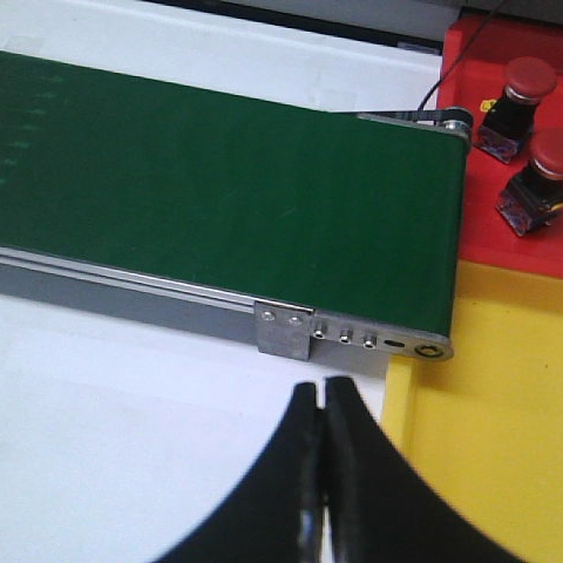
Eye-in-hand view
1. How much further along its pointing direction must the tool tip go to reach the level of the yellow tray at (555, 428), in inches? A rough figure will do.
The forward offset of the yellow tray at (555, 428) from the gripper's fingertips along the gripper's pointing direction is 8 in.
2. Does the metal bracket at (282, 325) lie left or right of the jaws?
The lateral correction needed for the metal bracket at (282, 325) is to the left.
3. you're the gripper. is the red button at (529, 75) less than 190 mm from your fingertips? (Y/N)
N
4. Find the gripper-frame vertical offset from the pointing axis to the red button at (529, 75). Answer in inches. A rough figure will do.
In the gripper's own frame, the vertical correction needed to align with the red button at (529, 75) is 2 in up.
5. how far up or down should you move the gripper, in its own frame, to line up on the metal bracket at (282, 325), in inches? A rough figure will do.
The up/down offset of the metal bracket at (282, 325) from the tool axis, in the gripper's frame, is 3 in down.
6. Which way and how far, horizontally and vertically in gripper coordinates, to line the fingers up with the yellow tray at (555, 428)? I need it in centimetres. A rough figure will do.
In the gripper frame, pointing the fingers straight at the yellow tray at (555, 428) calls for a shift of 14 cm to the right and 15 cm down.
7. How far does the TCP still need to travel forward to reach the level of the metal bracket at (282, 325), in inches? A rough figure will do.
In the pointing direction, the distance still to close between the jaws and the metal bracket at (282, 325) is 8 in.
